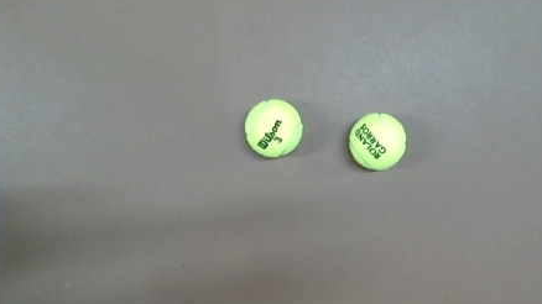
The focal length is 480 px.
### Give your best guess for how wide the yellow-green tennis ball seen at (376, 134) is.
A. 24 cm
B. 10 cm
C. 16 cm
D. 6 cm
D

### Report the depth value at the yellow-green tennis ball seen at (376, 134).
A. 83 cm
B. 126 cm
C. 36 cm
D. 55 cm
D

